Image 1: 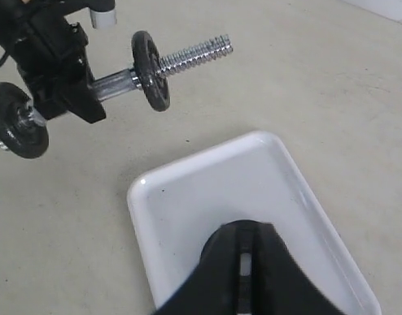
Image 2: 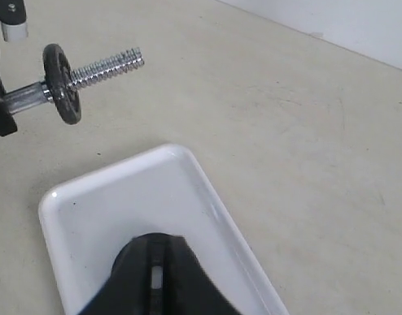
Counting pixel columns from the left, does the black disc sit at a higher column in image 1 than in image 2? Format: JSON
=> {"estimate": "yes"}
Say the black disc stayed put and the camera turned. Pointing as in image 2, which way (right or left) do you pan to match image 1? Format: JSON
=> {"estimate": "left"}
